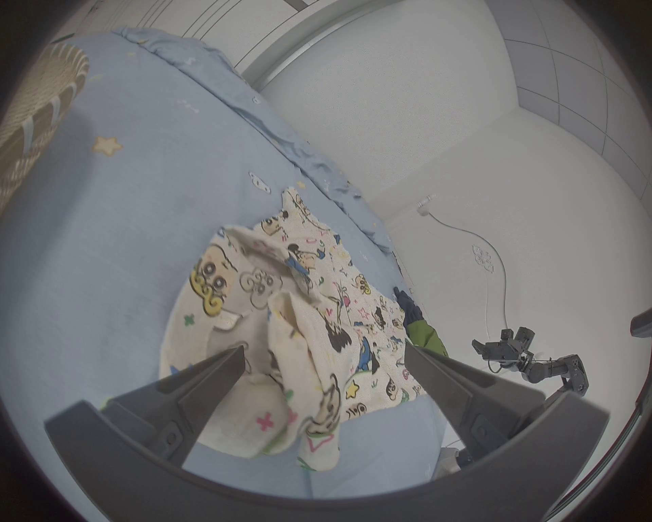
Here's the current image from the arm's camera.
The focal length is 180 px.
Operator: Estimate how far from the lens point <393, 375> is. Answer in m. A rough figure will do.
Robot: Close to 0.29 meters.
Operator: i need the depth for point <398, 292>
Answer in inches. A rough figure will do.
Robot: Close to 28 inches.
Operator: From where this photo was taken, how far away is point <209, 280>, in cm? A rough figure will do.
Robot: The depth is 11 centimeters.
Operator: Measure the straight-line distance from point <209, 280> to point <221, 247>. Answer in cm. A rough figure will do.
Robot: Somewhere around 3 centimeters.
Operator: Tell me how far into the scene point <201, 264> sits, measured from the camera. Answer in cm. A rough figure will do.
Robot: Close to 11 centimeters.
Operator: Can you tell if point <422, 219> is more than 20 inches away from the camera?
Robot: yes
